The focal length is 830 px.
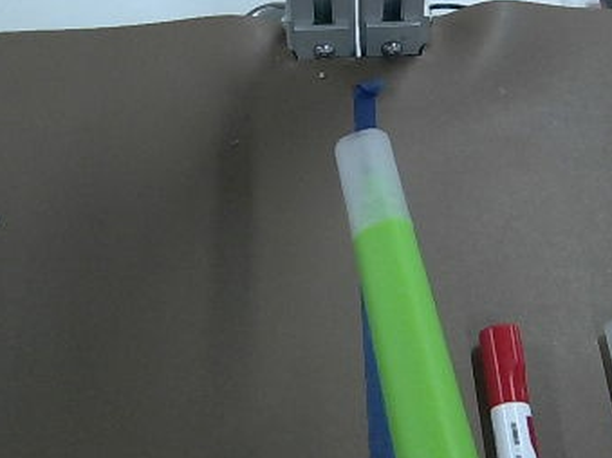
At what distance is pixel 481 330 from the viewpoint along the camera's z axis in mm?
327

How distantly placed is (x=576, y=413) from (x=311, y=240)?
13.0 cm

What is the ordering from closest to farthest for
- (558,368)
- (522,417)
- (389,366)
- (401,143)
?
(389,366)
(522,417)
(558,368)
(401,143)

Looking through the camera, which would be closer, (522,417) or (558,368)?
(522,417)

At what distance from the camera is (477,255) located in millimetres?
354

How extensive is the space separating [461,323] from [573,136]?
0.366 feet

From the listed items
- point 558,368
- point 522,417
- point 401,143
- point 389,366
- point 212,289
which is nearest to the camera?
point 389,366

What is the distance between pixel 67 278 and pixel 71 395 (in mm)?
52

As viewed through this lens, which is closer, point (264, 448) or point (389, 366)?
point (389, 366)

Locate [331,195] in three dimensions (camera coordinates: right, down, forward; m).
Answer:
(0.011, -0.015, 0.373)

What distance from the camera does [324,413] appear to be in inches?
12.81

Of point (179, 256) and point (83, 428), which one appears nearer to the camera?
point (83, 428)

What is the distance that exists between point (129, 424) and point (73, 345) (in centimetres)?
4.2

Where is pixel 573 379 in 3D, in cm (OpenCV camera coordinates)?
(10.5, 6.0, 32.3)

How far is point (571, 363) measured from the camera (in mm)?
326

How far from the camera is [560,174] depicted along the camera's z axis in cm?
37.1

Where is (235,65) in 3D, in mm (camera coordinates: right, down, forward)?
(-34, -81, 413)

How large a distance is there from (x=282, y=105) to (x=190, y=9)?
0.218m

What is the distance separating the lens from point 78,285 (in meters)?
0.361

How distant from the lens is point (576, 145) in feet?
1.241

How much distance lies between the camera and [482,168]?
1.230 feet

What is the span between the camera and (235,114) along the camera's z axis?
40.0 centimetres

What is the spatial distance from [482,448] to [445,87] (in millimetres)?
174
